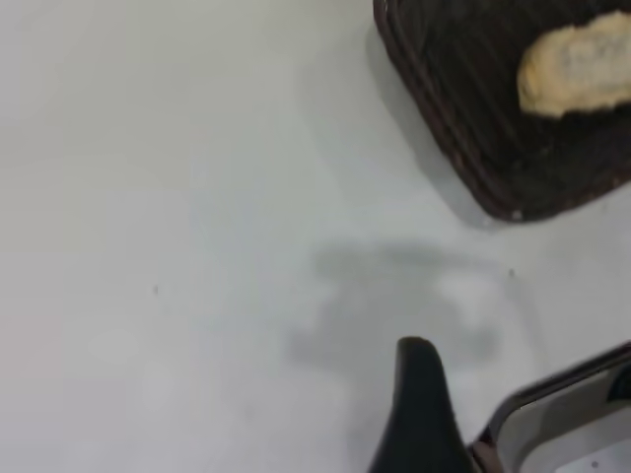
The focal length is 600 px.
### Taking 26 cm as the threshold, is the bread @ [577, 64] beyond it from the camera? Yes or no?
yes

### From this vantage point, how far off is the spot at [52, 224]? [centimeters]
54.2 cm

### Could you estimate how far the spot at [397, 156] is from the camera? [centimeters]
50.4 cm

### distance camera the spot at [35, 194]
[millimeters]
544 mm

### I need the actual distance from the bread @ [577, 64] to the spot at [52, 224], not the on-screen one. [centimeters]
44.8 cm

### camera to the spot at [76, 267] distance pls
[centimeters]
53.9 cm

